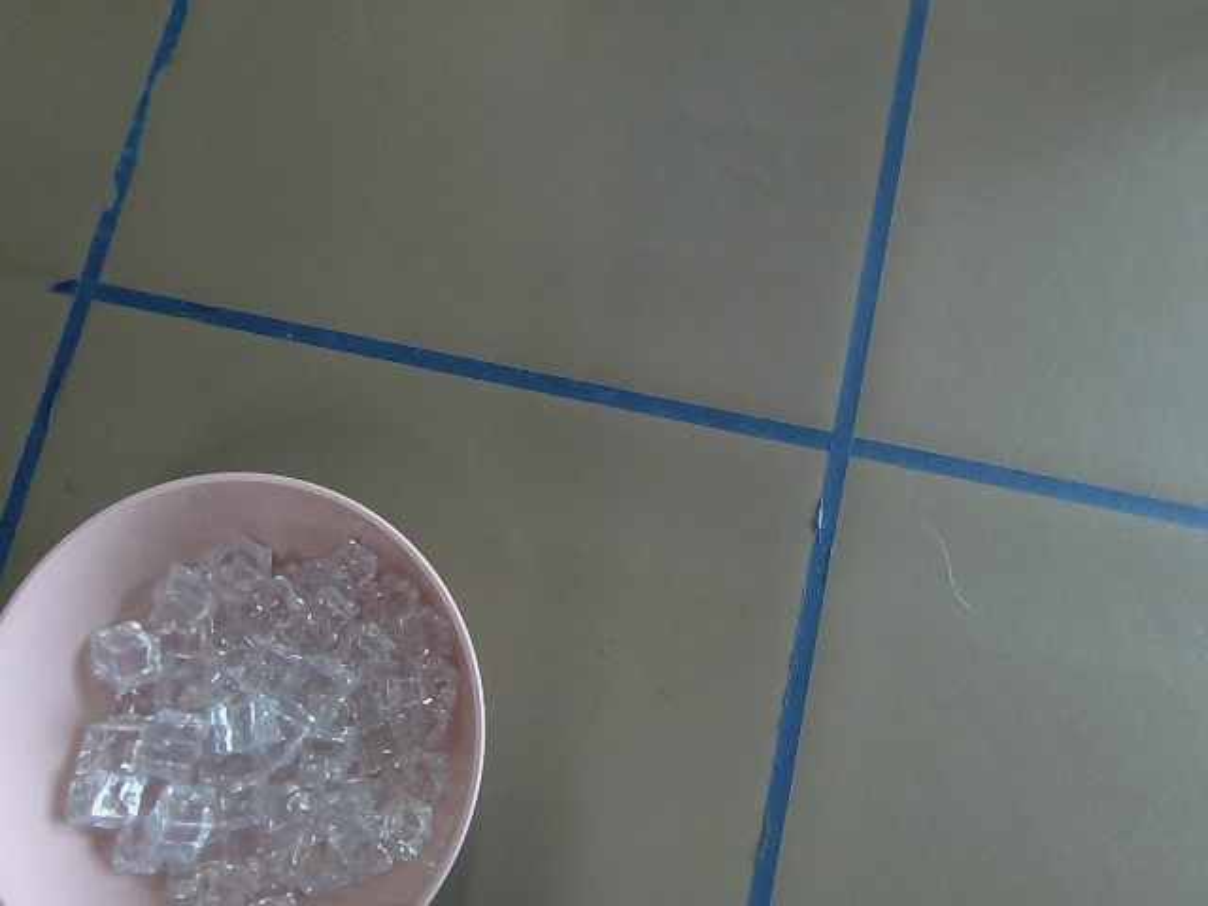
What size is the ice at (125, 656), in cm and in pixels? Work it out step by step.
Physical span ≈ 2.8 cm
Endpoints: (94, 666), (157, 647)
Span in pixels = √((157 − 94)² + (666 − 647)²) = 66 px
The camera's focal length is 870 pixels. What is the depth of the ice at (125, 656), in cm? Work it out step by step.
Depth = focal length × physical span / span in pixels = 870 × 2.8 / 66 = 36.9 cm
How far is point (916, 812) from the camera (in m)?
0.41
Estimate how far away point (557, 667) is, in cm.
42.8
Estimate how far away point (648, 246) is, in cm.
46.2
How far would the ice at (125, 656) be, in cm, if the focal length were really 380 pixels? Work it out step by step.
Depth = focal length × physical span / span in pixels = 380 × 2.8 / 66 = 16.1 cm
